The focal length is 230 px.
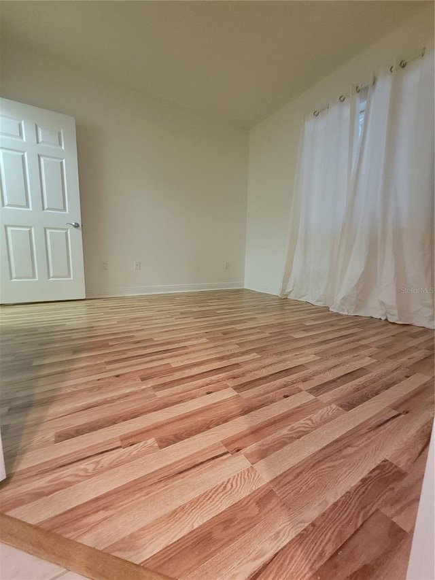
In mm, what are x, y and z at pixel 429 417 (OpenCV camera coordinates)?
(792, 478, 875)

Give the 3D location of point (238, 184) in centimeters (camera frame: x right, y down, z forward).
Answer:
(34, -172, 381)

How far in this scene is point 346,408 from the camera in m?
0.94

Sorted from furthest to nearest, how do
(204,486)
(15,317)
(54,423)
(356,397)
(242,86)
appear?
(242,86) → (15,317) → (356,397) → (54,423) → (204,486)

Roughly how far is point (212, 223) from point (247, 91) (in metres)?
1.67

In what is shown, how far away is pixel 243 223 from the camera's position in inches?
156

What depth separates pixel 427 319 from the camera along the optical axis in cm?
195

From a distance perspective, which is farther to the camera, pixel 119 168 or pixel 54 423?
pixel 119 168

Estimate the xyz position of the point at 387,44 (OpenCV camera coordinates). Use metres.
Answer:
(1.53, -2.21, 2.10)

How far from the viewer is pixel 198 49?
2.26 m

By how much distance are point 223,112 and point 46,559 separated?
418 cm

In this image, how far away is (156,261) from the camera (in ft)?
11.0

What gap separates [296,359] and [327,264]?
1678 millimetres

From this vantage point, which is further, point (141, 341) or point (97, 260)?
point (97, 260)

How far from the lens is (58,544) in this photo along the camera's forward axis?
1.61ft

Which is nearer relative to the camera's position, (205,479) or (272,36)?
(205,479)

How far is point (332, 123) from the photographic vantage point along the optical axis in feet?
8.32

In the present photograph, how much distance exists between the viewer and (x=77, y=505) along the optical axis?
1.83 feet

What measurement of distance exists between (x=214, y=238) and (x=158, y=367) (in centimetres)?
280

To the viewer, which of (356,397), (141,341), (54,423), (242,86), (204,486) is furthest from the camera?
(242,86)

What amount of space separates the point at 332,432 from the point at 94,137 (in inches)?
141

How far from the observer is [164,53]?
2.32 meters

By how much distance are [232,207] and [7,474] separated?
3764 mm
